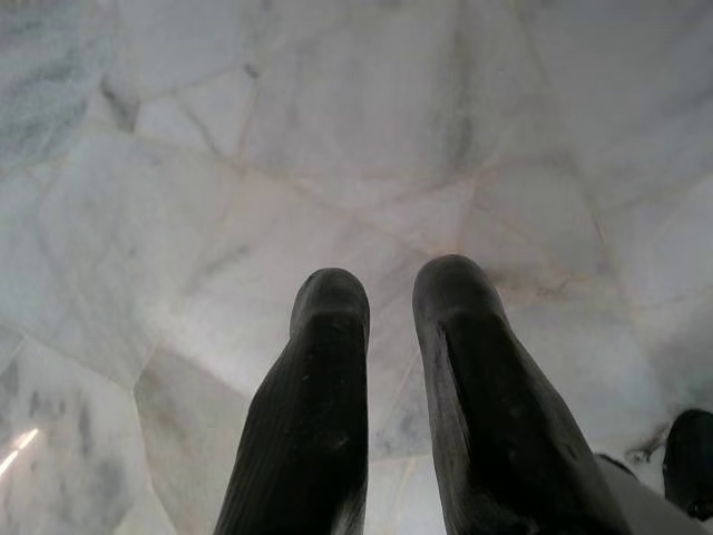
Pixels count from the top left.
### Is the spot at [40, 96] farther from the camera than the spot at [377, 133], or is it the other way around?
spot at [40, 96]

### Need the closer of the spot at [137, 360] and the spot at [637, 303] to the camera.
spot at [637, 303]

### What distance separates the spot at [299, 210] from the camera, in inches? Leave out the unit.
28.2

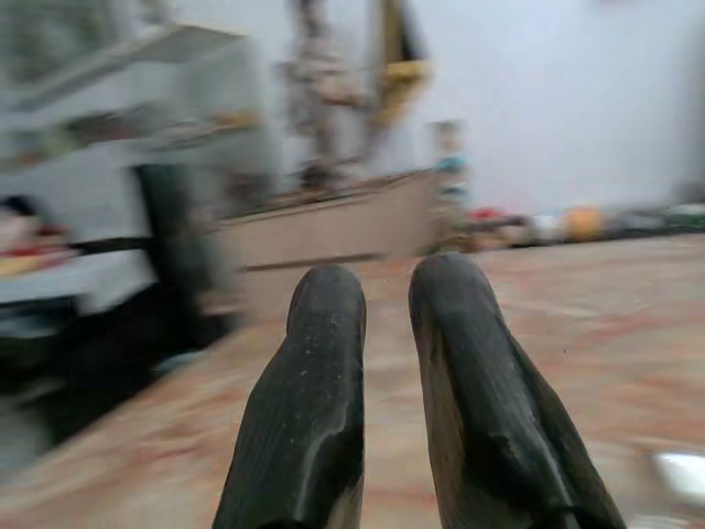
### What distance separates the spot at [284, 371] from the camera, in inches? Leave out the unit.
2.6

